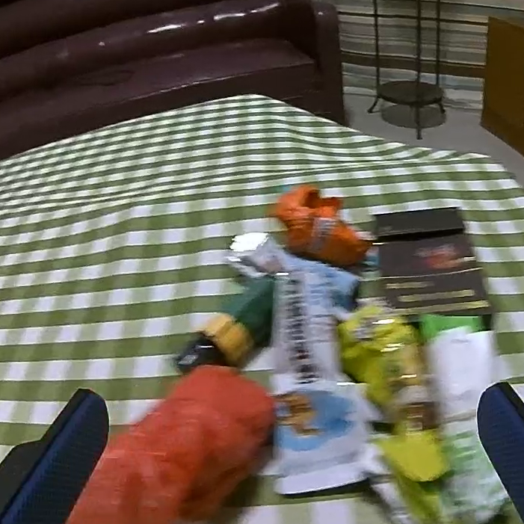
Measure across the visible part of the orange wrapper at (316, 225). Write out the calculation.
True size ≈ 5.9 cm
Edge pixels: (274, 207), (368, 248)
Size in pixels = √((368 − 274)² + (248 − 207)²) = 103 px
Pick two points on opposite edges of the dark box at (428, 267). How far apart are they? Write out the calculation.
True size ≈ 5.6 cm
Edge pixels: (376, 268), (481, 267)
Size in pixels = √((481 − 376)² + (268 − 267)²) = 105 px
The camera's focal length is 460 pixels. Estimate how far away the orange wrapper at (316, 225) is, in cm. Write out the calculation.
Depth = focal length × true size ÷ size in pixels = 460 × 5.9 ÷ 103 = 26.3 cm
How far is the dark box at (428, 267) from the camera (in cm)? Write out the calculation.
Depth = focal length × true size ÷ size in pixels = 460 × 5.6 ÷ 105 = 24.5 cm
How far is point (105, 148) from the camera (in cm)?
50.5
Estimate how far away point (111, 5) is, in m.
1.72
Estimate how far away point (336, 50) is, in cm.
158.6
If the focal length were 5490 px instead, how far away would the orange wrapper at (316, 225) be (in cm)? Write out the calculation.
Depth = focal length × true size ÷ size in pixels = 5490 × 5.9 ÷ 103 = 314.5 cm
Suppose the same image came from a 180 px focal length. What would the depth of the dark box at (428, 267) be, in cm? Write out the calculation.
Depth = focal length × true size ÷ size in pixels = 180 × 5.6 ÷ 105 = 9.6 cm
